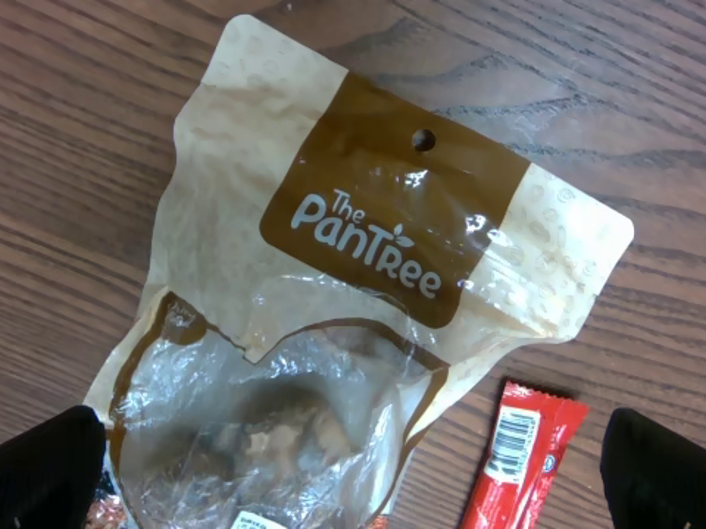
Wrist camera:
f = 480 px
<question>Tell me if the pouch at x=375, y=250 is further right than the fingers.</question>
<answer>yep</answer>
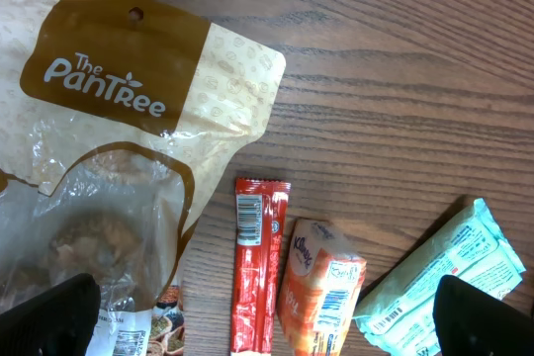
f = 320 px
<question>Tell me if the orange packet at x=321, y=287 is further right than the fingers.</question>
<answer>yep</answer>
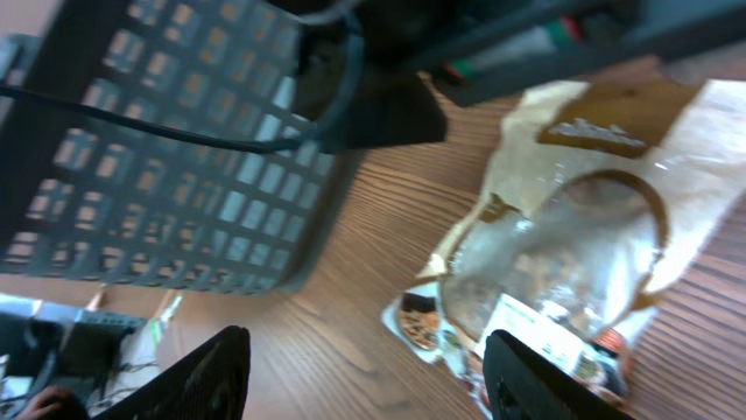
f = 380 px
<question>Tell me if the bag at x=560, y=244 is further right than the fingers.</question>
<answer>yep</answer>
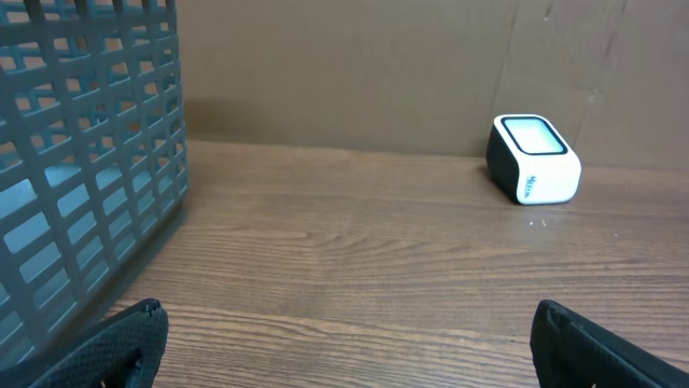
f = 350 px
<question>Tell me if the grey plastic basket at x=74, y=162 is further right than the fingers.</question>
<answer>nope</answer>
